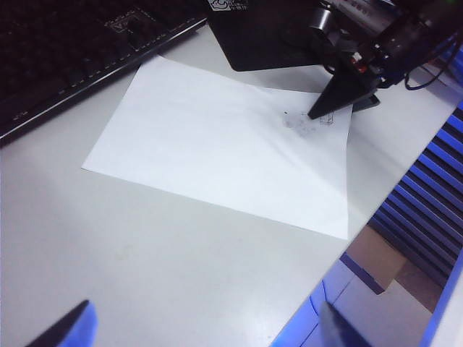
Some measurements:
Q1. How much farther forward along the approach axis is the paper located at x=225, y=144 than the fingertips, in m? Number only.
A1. 0.304

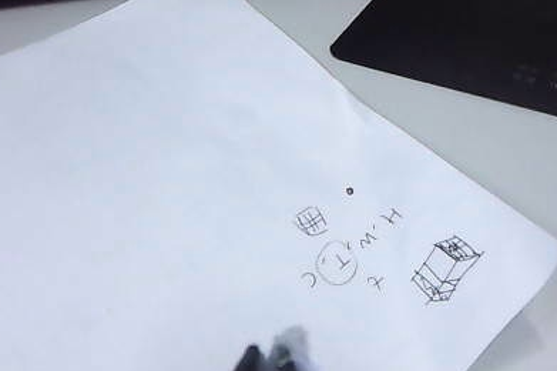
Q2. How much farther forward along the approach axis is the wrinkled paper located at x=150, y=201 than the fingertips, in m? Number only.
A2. 0.149

